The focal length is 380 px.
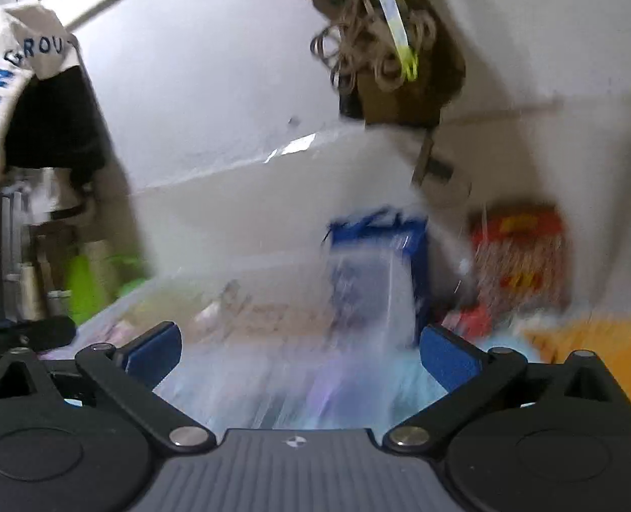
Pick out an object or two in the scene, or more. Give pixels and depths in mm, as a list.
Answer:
- basket (256, 299): 399 mm

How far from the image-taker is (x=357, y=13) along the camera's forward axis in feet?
2.07

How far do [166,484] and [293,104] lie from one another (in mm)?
1003

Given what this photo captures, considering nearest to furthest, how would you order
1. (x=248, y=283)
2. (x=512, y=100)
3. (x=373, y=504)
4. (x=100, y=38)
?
(x=373, y=504)
(x=248, y=283)
(x=512, y=100)
(x=100, y=38)

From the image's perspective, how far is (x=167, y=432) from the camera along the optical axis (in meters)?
0.06

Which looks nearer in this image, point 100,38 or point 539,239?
point 539,239

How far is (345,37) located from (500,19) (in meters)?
0.45

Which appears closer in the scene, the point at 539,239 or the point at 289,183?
the point at 539,239

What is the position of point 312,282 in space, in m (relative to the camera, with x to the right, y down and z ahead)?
(-0.003, 0.027, 0.388)

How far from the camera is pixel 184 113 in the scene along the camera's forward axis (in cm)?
102.0

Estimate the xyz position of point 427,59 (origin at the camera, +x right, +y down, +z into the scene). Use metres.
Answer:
(0.213, -0.363, 0.609)

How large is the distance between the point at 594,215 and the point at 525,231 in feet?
0.81

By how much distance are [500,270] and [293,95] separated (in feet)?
2.36

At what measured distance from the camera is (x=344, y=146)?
37.46 inches

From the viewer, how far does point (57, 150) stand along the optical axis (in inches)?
35.50

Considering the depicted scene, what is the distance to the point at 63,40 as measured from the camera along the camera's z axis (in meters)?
0.96

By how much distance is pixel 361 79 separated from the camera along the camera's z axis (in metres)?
0.68

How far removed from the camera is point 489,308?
0.95 meters
